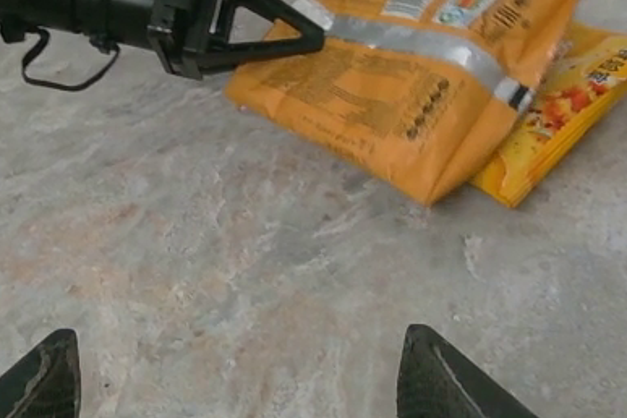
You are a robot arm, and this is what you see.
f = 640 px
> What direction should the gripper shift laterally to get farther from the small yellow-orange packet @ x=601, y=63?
left
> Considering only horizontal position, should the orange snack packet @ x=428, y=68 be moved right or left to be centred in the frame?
left
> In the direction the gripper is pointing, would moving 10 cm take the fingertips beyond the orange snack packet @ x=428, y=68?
no
